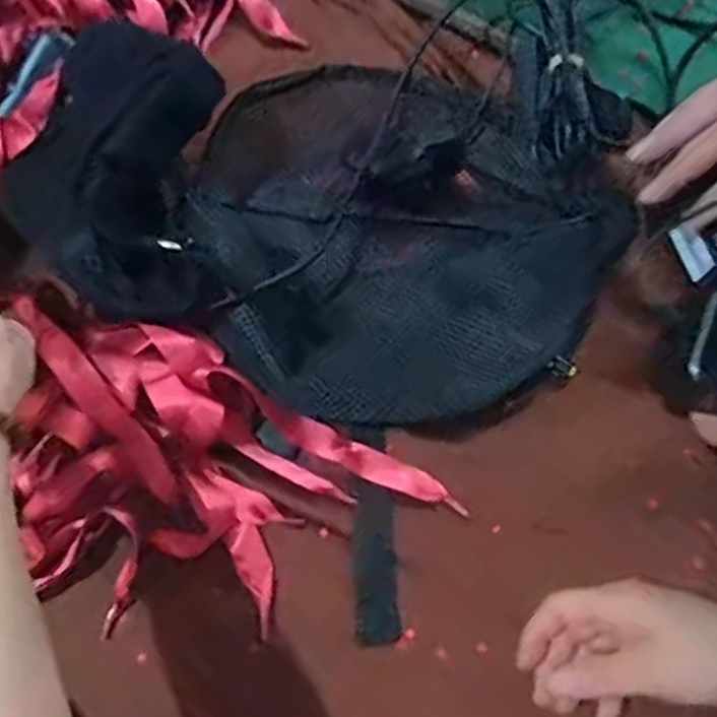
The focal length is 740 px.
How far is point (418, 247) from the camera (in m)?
0.47
